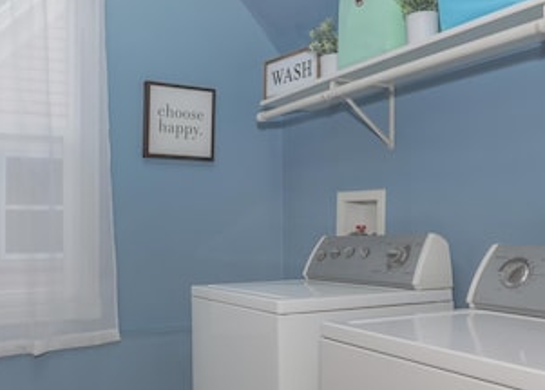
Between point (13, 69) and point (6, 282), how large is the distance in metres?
0.78

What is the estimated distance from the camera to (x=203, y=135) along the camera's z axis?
270 cm

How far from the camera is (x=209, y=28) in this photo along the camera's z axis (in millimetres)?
2773

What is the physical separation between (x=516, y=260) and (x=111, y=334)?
153cm

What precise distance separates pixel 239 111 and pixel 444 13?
124 cm

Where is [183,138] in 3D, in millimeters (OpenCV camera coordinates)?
(-390, -235, 2641)

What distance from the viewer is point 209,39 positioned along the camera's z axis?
9.09ft

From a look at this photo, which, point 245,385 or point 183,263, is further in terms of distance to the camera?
point 183,263

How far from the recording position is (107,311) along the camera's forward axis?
2.34 metres

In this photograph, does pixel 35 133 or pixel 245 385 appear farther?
pixel 35 133

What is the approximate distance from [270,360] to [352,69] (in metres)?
0.99

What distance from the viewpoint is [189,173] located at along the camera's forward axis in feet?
8.77

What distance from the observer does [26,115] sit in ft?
7.33

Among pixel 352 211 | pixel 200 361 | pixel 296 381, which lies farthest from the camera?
pixel 352 211

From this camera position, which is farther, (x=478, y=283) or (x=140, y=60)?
(x=140, y=60)

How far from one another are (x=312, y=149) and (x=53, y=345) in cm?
138

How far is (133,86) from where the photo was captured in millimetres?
2560

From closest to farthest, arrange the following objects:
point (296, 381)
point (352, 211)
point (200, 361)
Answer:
1. point (296, 381)
2. point (200, 361)
3. point (352, 211)

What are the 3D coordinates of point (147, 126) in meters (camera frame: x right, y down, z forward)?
(-0.53, -0.28, 2.56)

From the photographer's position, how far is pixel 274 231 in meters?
2.89

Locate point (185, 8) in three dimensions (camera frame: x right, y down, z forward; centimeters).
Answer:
(-39, -79, 272)

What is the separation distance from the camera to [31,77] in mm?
2262

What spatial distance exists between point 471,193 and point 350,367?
0.88 meters
